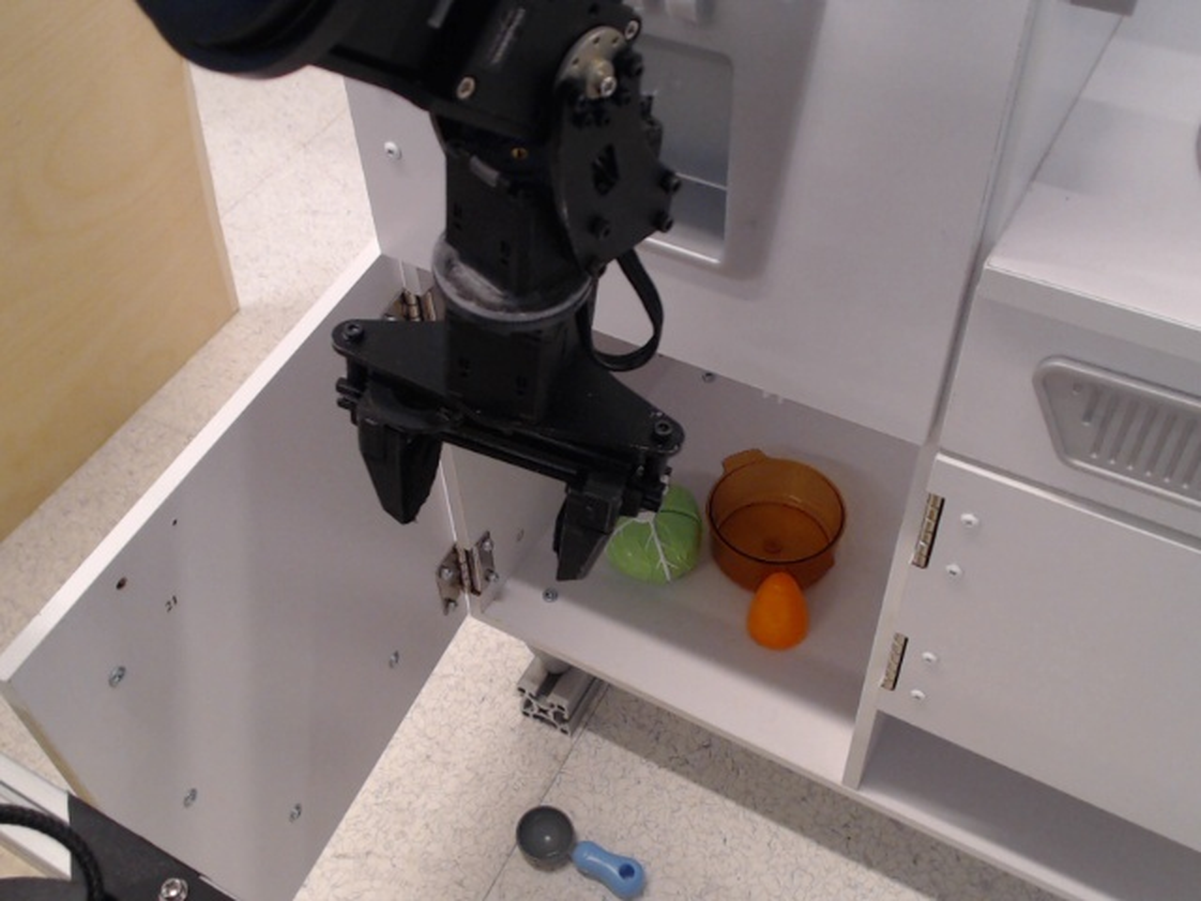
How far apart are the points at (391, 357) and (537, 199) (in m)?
0.09
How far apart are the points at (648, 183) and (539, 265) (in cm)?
3.1
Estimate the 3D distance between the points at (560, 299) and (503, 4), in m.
0.09
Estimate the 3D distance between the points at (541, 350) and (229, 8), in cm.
13.9
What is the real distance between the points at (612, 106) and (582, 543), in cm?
14.3
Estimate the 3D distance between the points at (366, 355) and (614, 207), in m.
0.10
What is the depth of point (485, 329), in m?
0.29
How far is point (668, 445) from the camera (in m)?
0.31
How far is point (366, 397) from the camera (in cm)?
32.7
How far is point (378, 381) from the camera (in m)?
0.33
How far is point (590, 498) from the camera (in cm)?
31.9
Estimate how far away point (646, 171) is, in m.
0.26
